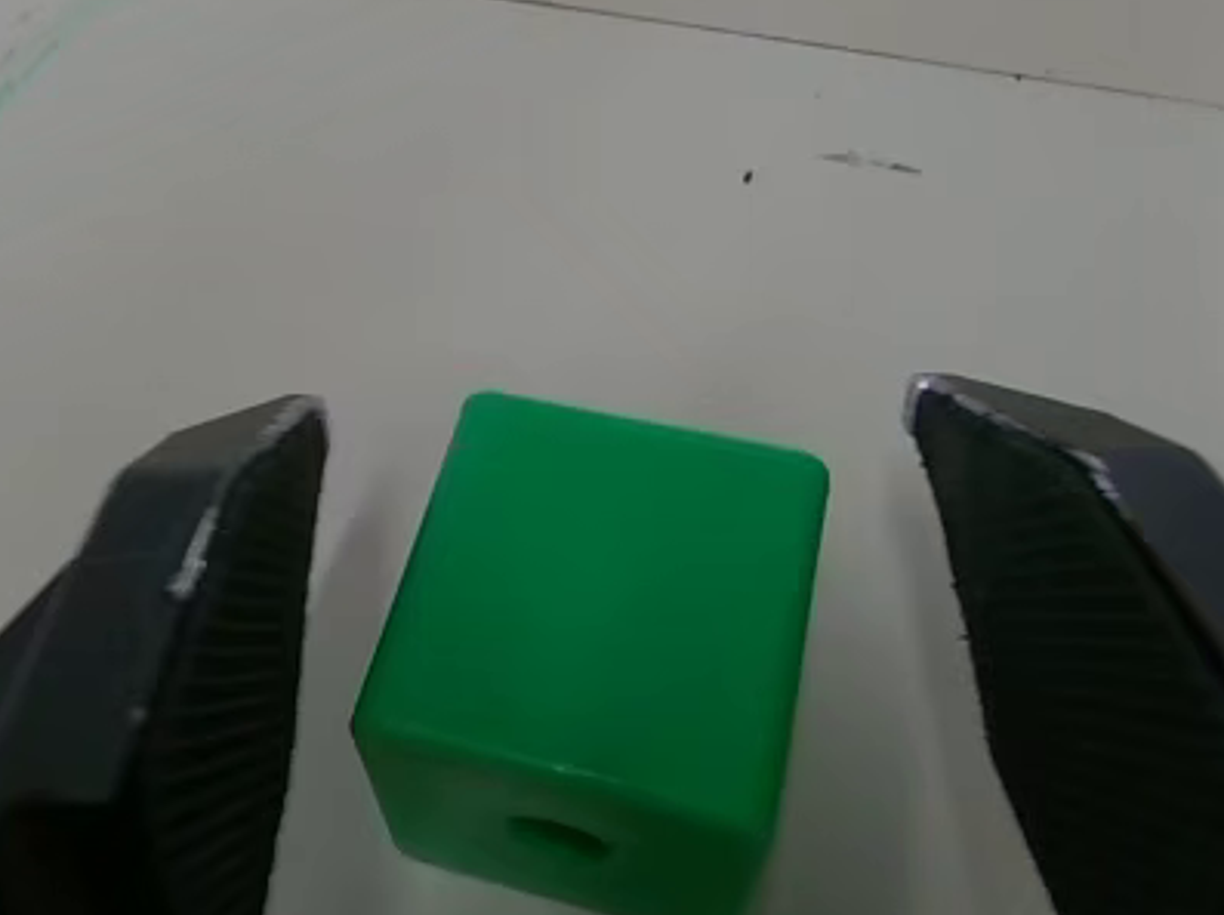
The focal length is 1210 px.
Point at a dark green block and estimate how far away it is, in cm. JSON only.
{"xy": [599, 657], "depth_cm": 8.3}
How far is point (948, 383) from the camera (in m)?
0.10
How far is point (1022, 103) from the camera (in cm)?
16.0
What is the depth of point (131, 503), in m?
0.08
